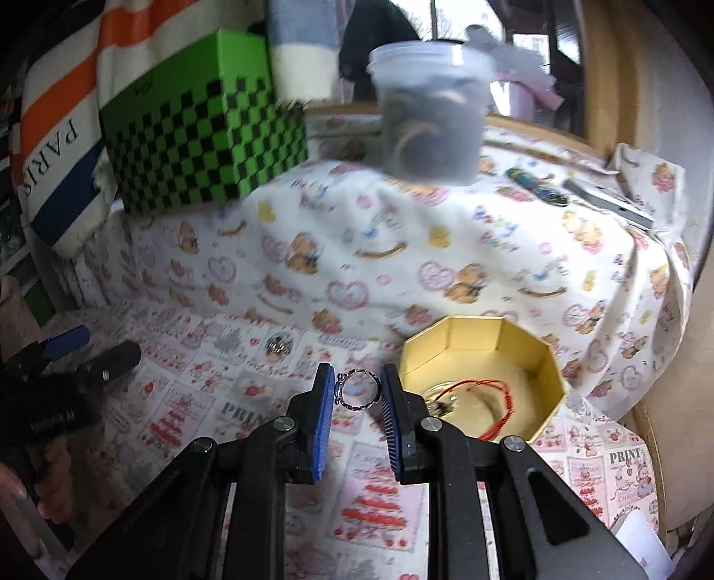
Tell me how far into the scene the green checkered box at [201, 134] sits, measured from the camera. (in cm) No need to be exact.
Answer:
14 centimetres
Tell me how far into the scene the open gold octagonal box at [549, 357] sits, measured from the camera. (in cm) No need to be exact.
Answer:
17 centimetres
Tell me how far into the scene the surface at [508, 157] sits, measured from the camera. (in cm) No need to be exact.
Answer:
22 centimetres
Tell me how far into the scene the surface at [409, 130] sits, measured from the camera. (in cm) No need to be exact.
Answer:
16 centimetres
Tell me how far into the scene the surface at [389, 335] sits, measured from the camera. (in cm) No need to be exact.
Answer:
25 centimetres
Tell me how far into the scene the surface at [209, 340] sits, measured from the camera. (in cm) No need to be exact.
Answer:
26 centimetres
